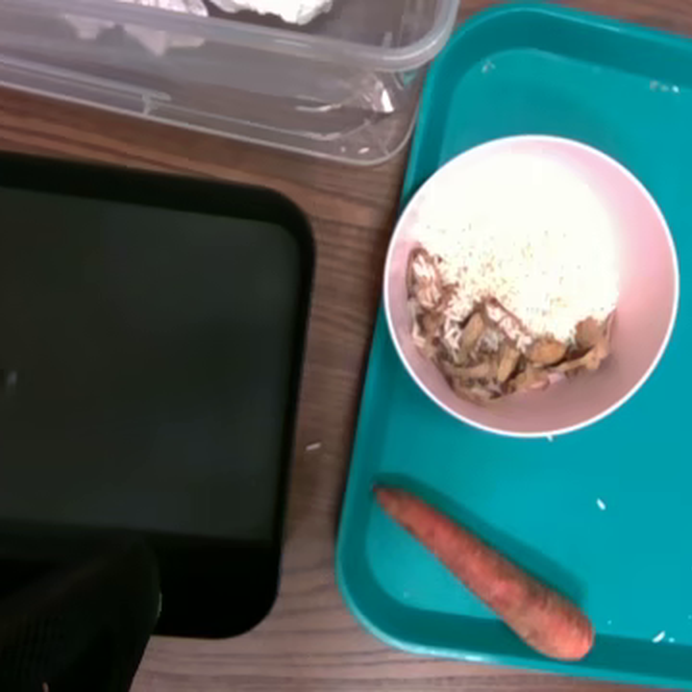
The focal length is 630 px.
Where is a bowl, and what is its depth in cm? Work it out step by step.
Position in the image: (535, 414)
Edges: (530, 137), (530, 435)
Size in pixels = 435 - 137 = 298 px
Physical size: about 12.0 cm
Distance = focal length * physical size / size in pixels = 630 * 12.0 / 298 = 25.4 cm
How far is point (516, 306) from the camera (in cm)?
27.2
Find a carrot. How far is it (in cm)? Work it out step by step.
Position in the image: (539, 614)
Edges: (375, 493), (588, 652)
Size in pixels = sqrt((588 - 375)^2 + (652 - 493)^2) = 266 px
Physical size: about 12.3 cm
Distance = focal length * physical size / size in pixels = 630 * 12.3 / 266 = 29.1 cm
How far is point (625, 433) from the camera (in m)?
0.307
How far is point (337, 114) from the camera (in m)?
0.279
